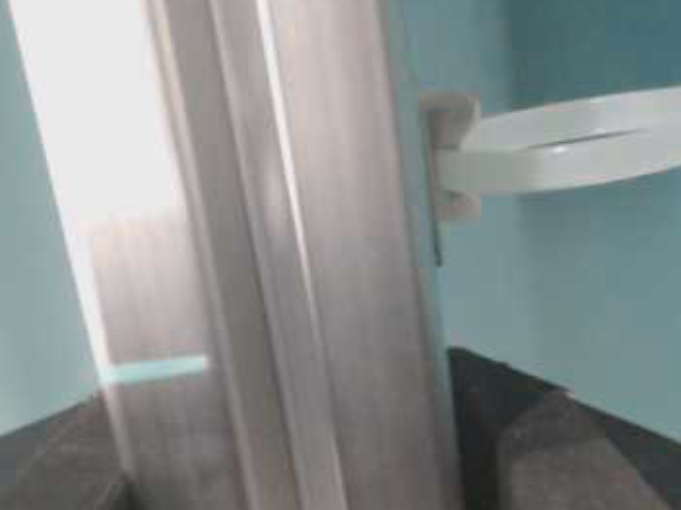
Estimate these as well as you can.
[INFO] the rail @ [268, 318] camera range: 109 mm
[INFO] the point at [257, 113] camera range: 105 mm
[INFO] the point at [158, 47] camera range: 102 mm
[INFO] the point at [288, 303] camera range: 108 mm
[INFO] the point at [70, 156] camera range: 104 mm
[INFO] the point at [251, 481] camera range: 110 mm
